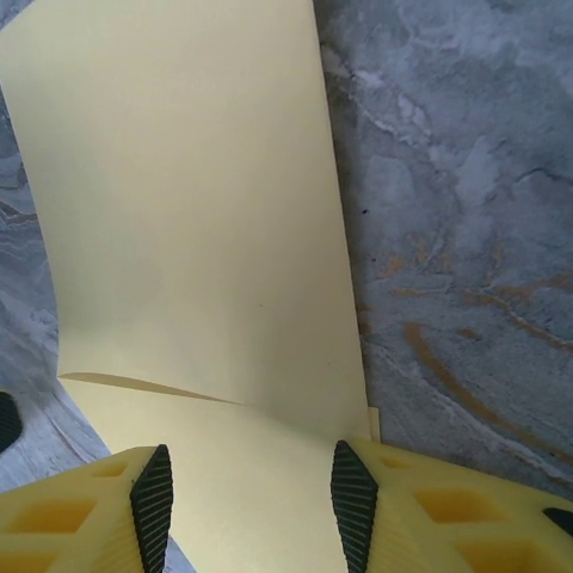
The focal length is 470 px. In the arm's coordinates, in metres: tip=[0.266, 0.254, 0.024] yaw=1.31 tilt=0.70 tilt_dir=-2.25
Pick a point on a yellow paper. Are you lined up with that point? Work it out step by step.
Yellow paper: at (171, 122)
Where the gripper would land, going straight down: (289, 437)
Gap right in the image ~ -0.029 m
Gap up in the image ~ 0.070 m
Image right, in the arm's axes = (cos(yaw), sin(yaw)) = (cos(1.31), sin(1.31)) = (0.258, 0.966)
Image up, in the arm's axes = (-sin(yaw), cos(yaw)) = (-0.966, 0.258)
Move = gap right * image right + gap up * image up = -0.029 * (0.258, 0.966) + 0.070 * (-0.966, 0.258) = (-0.075, -0.010) m
New position = tip + move = (0.266, 0.254) + (-0.075, -0.010) = (0.191, 0.244) m
Length of the move = sqrt((-0.075)**2 + (-0.010)**2) = 0.076 m
Lined up (within 0.02 m)? 0.076 >= 0.02, so no
